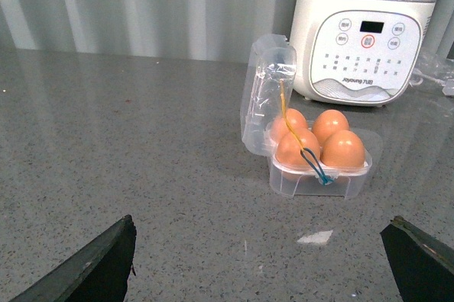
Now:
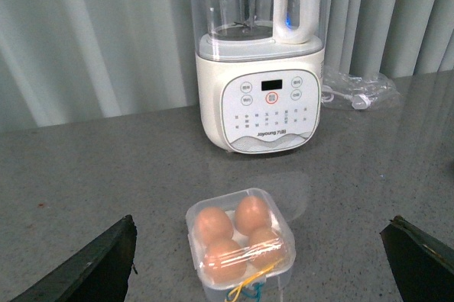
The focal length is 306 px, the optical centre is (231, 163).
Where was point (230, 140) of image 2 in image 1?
[313, 80]
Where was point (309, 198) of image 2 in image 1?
[386, 145]
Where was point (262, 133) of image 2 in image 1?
[348, 79]
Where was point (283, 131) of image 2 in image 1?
[370, 82]
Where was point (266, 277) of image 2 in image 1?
[338, 175]
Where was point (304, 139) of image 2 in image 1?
[389, 97]
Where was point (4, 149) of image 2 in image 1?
[102, 63]
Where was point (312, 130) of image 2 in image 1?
[400, 87]
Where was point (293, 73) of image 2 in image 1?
[397, 18]
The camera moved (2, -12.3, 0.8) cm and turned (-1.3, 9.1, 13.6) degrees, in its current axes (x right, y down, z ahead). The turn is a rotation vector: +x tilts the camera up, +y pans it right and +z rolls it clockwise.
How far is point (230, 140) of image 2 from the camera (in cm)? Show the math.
In image 1: (313, 80)
Lens distortion: small
Without the rotation = (313, 80) rotated by (1.3, -9.1, -13.6) degrees = (241, 64)
Shift in y = 64 - 140 = -76 px
Pixels from centre = 64 - 163 = -99 px
Depth = (focal length · move down - pixels from centre · move ahead) / shift = (306 · (-12.3) - (-99) · 0.8) / (-76) = (-3763.8 - (-79.2)) / (-76) = -3684.6 / (-76) = 48.5 cm
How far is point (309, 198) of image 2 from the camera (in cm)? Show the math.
In image 1: (386, 145)
Lens distortion: small
Without the rotation = (386, 145) rotated by (1.3, -9.1, -13.6) degrees = (321, 111)
Shift in y = 111 - 198 = -87 px
Pixels from centre = 111 - 163 = -52 px
Depth = (focal length · move down - pixels from centre · move ahead) / shift = (306 · (-12.3) - (-52) · 0.8) / (-87) = (-3763.8 - (-41.6)) / (-87) = -3722.2 / (-87) = 42.8 cm
